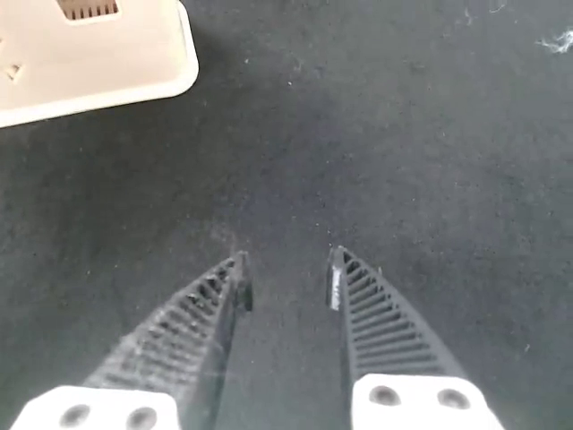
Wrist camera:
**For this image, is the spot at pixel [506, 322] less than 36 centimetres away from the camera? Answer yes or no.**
Yes

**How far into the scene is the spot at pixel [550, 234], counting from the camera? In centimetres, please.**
21.2 centimetres, roughly.

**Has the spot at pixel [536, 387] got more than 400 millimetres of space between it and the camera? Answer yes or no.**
No

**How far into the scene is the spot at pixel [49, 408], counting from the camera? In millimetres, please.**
I'd say 74 millimetres.

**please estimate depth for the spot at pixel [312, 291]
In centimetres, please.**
Around 19.7 centimetres.

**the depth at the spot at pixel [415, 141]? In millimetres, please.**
The spot at pixel [415, 141] sits about 226 millimetres away.

